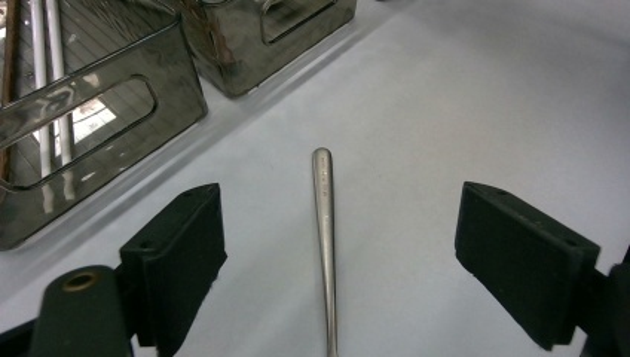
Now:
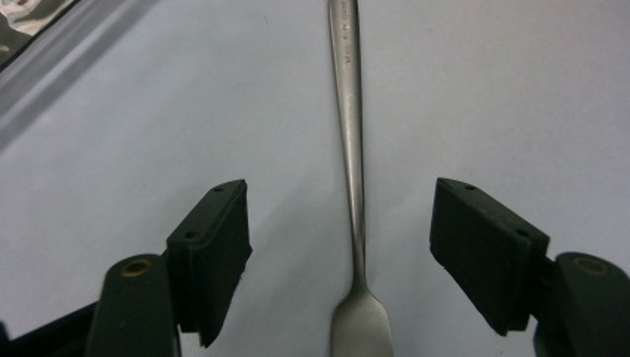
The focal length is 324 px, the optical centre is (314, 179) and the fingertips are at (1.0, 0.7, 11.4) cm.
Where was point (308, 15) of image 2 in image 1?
[299, 165]
